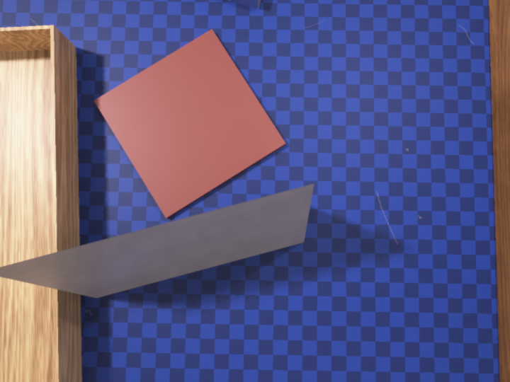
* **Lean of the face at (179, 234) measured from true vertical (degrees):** 15 degrees
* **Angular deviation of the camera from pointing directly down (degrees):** 5 degrees
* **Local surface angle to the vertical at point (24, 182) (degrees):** 90 degrees
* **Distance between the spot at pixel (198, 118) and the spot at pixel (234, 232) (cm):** 11.4 centimetres
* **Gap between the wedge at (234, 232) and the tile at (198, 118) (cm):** 1.0 centimetres
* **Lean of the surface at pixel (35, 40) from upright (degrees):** 0 degrees
